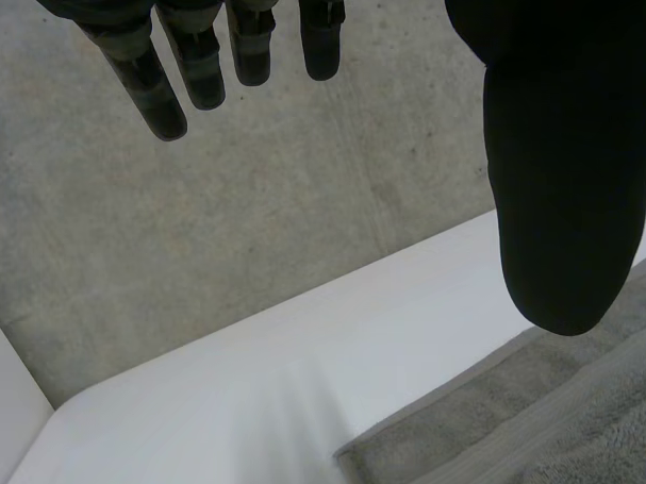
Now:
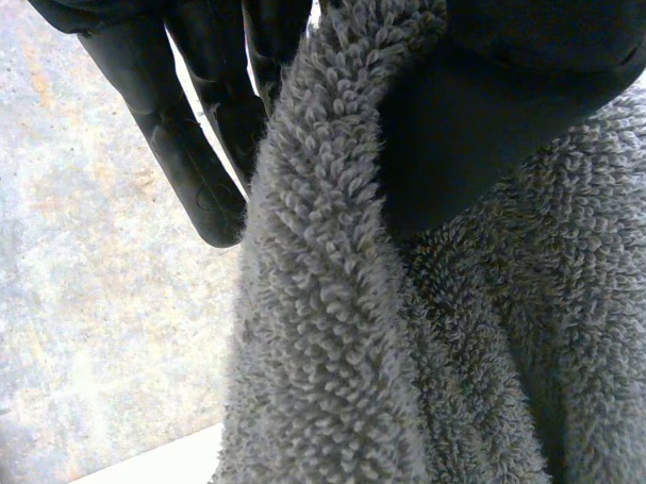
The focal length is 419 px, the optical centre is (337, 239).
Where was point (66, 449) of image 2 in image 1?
[96, 349]
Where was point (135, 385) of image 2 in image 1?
[157, 285]
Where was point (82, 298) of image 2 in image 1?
[87, 197]
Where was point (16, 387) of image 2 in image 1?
[33, 293]
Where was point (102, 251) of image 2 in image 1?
[101, 144]
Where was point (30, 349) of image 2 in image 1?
[40, 253]
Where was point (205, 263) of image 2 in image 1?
[217, 154]
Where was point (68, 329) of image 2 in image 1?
[77, 230]
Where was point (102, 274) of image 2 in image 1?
[105, 170]
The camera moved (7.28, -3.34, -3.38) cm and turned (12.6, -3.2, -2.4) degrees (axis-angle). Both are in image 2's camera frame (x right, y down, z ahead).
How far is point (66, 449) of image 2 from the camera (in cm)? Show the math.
Same point in image 1: (96, 349)
Lens distortion: small
Without the rotation = (96, 349) rotated by (-12.6, 3.2, 2.4) degrees = (101, 439)
Disparity in x = 101 - 66 = 35 px
Pixels from centre = 101 - 337 = -236 px
Depth = (focal length * move right - pixels from centre * move ahead) / disparity = (419 * 7.28 - (-236) * (-3.38)) / 35 = (3050.32 - 797.68) / 35 = 2252.64 / 35 = 64.4 cm
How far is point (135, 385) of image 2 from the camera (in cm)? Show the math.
Same point in image 1: (157, 285)
Lens distortion: small
Without the rotation = (157, 285) rotated by (-12.6, 3.2, 2.4) degrees = (173, 372)
Disparity in x = 173 - 135 = 38 px
Pixels from centre = 173 - 337 = -164 px
Depth = (focal length * move right - pixels from centre * move ahead) / disparity = (419 * 7.28 - (-164) * (-3.38)) / 38 = (3050.32 - 554.32) / 38 = 2496 / 38 = 65.7 cm
